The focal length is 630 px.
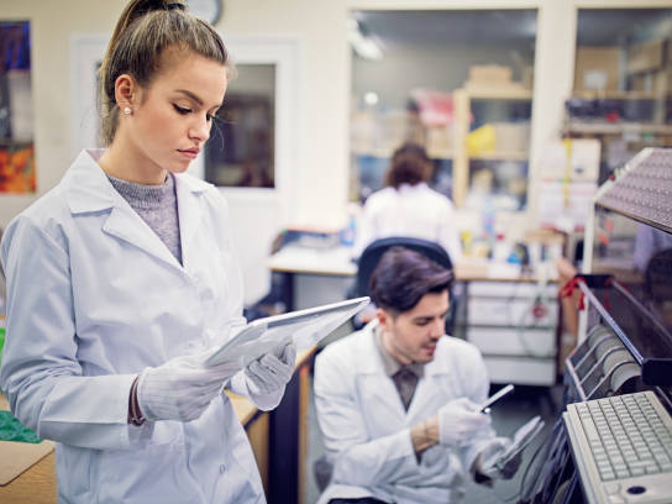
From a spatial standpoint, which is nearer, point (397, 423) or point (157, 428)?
point (157, 428)

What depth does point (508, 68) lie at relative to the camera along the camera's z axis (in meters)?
3.83

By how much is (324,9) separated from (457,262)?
1.76 m

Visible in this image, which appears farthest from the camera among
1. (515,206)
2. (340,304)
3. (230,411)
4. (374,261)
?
(515,206)

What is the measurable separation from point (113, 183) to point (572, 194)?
2.84m

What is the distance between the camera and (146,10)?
40.6 inches

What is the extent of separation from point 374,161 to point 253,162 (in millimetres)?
802

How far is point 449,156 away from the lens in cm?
396

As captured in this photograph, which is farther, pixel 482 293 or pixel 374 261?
pixel 482 293

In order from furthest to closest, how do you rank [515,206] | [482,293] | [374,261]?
[515,206], [482,293], [374,261]

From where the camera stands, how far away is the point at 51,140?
4.22m

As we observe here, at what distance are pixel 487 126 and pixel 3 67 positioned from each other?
3223 millimetres

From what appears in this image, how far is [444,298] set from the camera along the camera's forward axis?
1611 millimetres

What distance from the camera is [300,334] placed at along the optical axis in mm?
1020

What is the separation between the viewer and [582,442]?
0.87 metres

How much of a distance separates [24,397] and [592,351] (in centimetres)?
101

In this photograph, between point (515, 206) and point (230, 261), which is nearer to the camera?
point (230, 261)

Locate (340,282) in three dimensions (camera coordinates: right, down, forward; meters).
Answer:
(0.03, 0.20, 4.20)

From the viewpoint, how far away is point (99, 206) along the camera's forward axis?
1011 millimetres

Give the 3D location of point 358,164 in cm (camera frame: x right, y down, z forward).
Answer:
(15, -57, 412)

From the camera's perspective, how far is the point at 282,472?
1819mm

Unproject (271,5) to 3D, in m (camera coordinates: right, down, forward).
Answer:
(-0.40, -1.53, 3.92)

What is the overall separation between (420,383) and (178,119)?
960 millimetres
